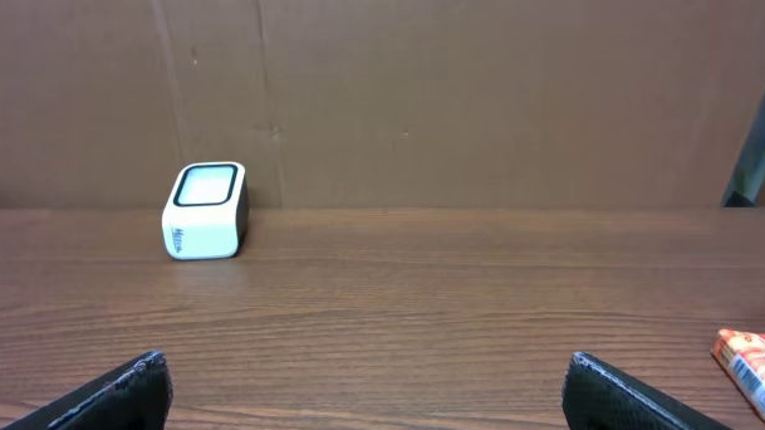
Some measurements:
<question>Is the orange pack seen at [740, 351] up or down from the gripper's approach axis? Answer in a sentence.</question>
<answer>To aim directly at the orange pack seen at [740, 351], the end effector must shift, in its own frame, down.</answer>
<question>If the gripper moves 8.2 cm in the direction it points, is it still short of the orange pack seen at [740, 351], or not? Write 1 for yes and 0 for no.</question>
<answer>1</answer>
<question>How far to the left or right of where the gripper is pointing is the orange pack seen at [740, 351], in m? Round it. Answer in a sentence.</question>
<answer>Relative to the jaws, the side-to-side position of the orange pack seen at [740, 351] is 0.29 m to the right.</answer>
